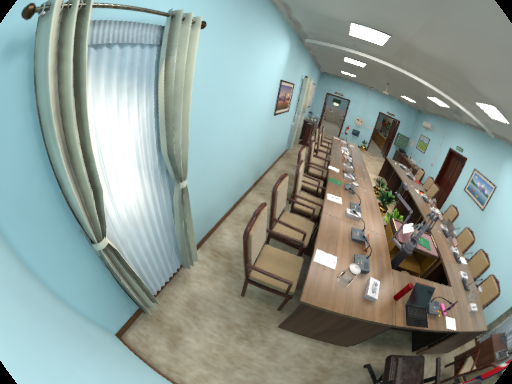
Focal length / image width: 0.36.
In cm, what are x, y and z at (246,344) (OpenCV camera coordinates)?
(-9.2, 146.9, 135.4)

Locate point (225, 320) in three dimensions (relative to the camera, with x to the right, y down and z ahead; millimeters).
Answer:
(-309, 1301, 1540)

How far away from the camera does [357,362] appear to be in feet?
3.787

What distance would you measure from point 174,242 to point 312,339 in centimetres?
174.0

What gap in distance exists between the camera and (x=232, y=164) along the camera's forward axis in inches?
93.11

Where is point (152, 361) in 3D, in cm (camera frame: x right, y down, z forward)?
(-95.1, 155.7, 98.6)

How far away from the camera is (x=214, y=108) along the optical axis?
5.059 feet

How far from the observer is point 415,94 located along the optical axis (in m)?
3.691

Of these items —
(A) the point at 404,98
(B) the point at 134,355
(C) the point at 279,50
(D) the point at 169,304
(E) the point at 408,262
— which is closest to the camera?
(B) the point at 134,355

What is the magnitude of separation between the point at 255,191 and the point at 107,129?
297.6cm

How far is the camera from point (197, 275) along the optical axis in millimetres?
1921

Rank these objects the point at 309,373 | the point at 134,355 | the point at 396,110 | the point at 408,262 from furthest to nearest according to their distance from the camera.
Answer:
the point at 396,110
the point at 408,262
the point at 309,373
the point at 134,355

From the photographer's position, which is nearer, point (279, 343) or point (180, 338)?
point (180, 338)

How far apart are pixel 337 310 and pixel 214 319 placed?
119.2cm

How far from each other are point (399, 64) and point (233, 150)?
11.982 feet

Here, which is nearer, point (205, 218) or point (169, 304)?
point (169, 304)

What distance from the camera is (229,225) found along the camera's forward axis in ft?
8.827

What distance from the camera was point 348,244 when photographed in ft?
5.419

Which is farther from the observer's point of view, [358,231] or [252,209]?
[252,209]

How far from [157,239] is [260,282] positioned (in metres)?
0.970

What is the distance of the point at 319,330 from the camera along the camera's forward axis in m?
1.287

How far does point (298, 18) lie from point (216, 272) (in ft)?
12.522

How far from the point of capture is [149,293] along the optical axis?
1249 millimetres
